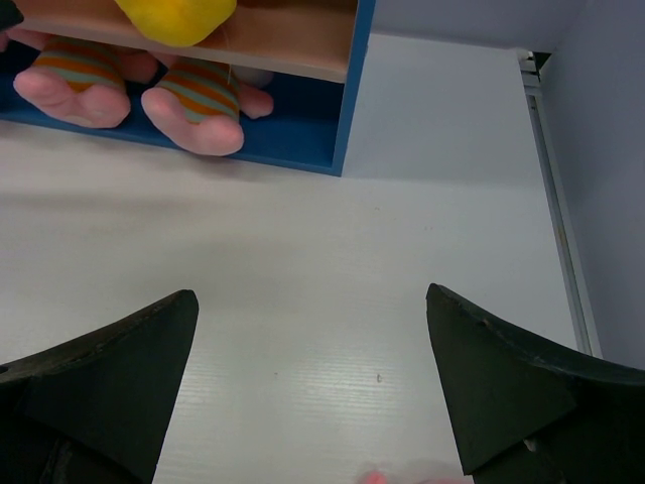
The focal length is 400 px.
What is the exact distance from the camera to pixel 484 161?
47.0 centimetres

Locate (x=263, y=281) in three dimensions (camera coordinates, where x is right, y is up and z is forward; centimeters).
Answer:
(-5.9, -3.5, 38.2)

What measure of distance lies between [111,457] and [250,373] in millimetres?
263

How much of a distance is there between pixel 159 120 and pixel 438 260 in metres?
0.30

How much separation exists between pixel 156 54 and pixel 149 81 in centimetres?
4.2

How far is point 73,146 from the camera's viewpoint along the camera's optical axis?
1.405 ft

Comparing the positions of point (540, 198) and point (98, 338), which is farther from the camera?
point (540, 198)

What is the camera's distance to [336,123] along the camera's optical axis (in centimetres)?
45.7

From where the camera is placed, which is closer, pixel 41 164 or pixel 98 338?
pixel 98 338

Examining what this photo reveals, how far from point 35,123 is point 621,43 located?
647mm

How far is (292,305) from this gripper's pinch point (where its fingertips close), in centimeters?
22.9

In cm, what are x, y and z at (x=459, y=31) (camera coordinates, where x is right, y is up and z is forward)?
(18.7, 29.6, 54.8)

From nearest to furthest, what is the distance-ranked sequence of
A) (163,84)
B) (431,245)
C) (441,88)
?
(163,84) → (431,245) → (441,88)

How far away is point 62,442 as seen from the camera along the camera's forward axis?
0.242 ft

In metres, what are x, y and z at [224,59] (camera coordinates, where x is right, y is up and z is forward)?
(-0.082, 0.151, 0.324)

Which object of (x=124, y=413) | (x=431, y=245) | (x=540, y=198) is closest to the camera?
(x=124, y=413)

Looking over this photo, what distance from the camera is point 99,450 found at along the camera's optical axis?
0.09 m

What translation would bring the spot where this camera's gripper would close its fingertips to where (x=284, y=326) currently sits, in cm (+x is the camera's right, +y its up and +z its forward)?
(-3.1, -5.5, 21.6)

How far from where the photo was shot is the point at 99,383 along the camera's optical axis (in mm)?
85

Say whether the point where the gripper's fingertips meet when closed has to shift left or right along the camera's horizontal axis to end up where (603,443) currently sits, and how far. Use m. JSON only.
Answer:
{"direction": "right", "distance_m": 0.045}

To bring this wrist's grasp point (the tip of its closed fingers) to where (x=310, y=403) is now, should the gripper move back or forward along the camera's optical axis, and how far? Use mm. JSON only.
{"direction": "forward", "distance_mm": 189}

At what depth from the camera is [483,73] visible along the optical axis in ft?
1.75

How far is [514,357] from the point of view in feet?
0.26

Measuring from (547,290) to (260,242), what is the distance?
0.30 m

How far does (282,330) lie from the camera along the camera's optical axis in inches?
14.31

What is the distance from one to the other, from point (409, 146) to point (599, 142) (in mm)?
215

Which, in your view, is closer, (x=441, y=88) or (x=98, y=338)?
(x=98, y=338)
